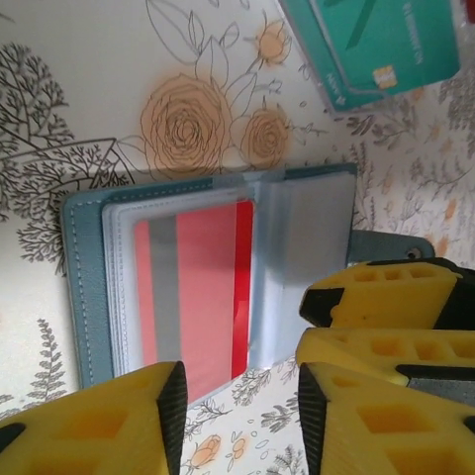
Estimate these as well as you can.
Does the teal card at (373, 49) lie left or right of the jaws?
right
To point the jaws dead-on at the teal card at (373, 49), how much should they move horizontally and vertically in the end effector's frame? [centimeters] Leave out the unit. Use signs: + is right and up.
(5.6, 7.3)
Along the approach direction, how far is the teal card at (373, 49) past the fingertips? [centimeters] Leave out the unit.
11.2
